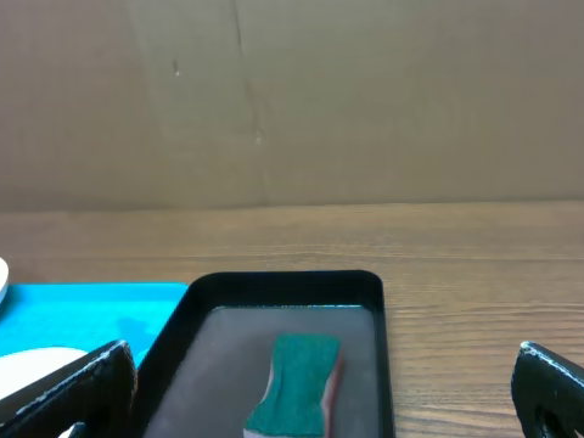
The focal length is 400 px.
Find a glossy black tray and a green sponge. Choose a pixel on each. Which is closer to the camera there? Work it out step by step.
Glossy black tray: pixel (207, 363), depth ≈ 34.3 cm
Green sponge: pixel (291, 414), depth ≈ 26.2 cm
Compare the depths: 26.2 < 34.3
Answer: green sponge
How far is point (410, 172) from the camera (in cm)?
60.2
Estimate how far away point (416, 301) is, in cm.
40.1
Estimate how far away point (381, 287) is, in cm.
36.2
